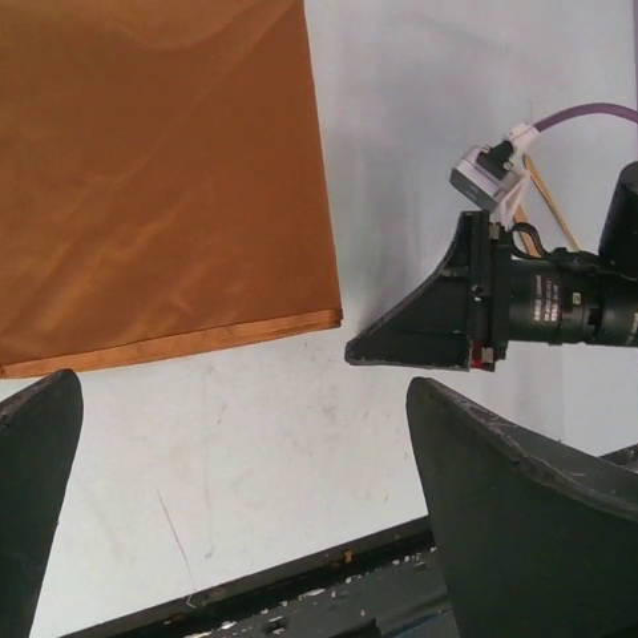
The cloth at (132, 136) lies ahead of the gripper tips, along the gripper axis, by 0.237 metres.
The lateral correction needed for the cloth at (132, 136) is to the left.
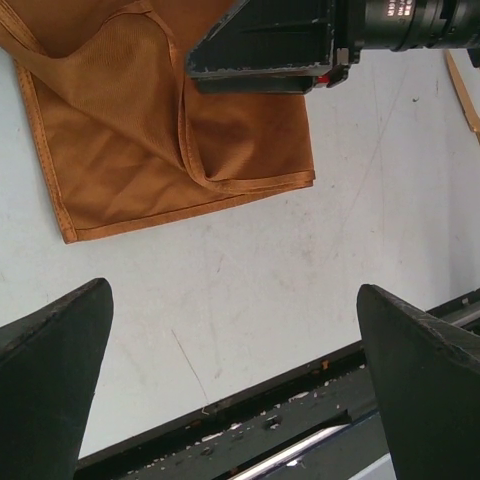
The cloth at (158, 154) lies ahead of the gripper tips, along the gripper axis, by 0.171 metres.
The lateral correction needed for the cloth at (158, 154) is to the left.
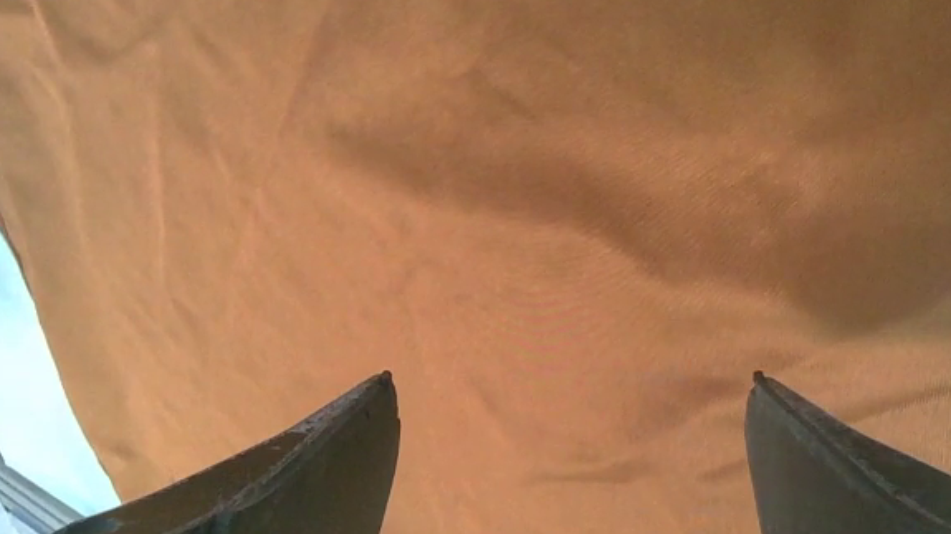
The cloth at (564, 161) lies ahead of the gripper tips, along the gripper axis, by 0.059 metres.
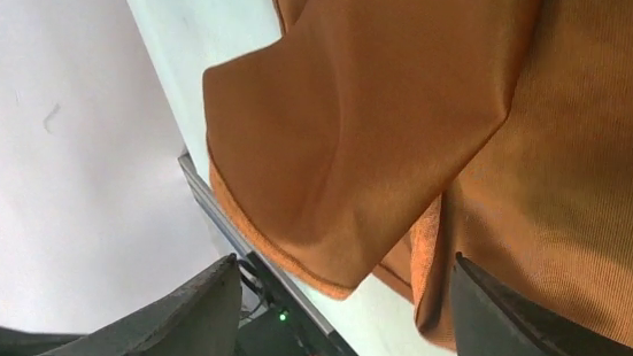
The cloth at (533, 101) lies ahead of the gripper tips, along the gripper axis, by 0.021 metres.
